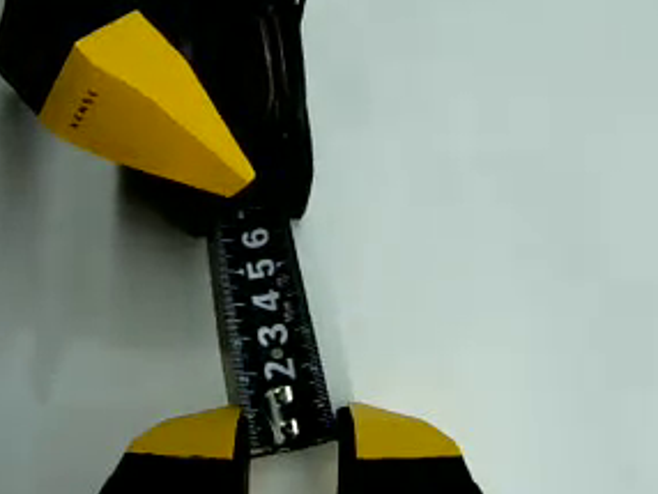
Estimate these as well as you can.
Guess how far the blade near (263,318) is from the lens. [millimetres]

The camera is 132 millimetres from the blade near (263,318).

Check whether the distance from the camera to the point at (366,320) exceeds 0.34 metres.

No

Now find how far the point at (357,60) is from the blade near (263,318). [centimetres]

approx 11.7 centimetres

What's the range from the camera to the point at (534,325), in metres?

Close to 0.147 metres.

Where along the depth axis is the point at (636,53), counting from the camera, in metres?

0.193 metres or so.

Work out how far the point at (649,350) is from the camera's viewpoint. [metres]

About 0.141 metres from the camera.

